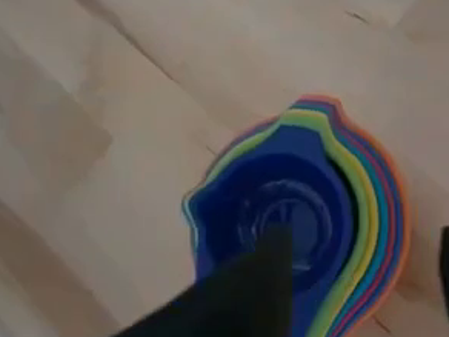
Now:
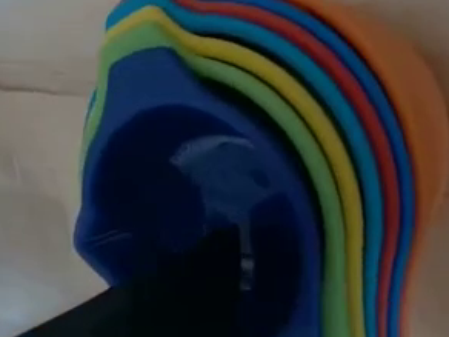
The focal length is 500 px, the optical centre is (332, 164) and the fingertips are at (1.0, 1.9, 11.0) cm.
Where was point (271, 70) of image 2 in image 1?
[363, 174]
